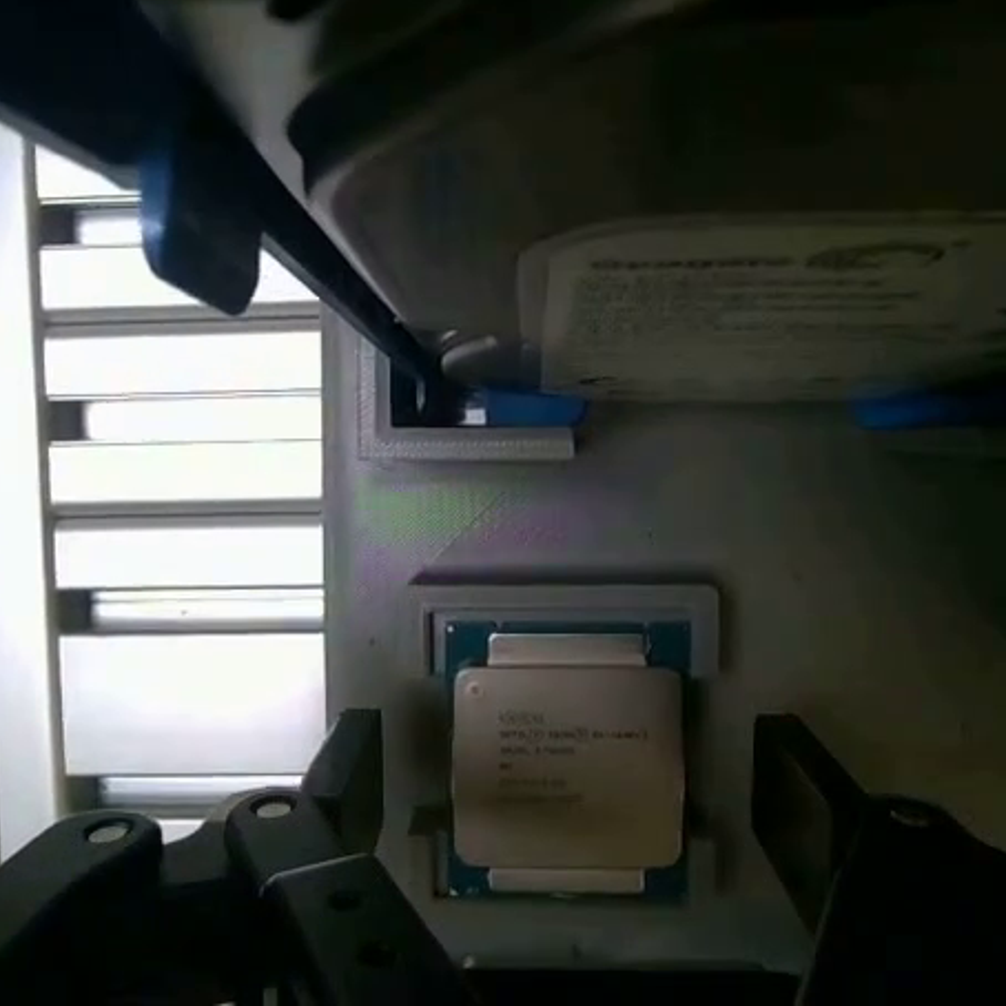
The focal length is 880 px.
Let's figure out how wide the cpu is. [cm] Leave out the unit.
4.2

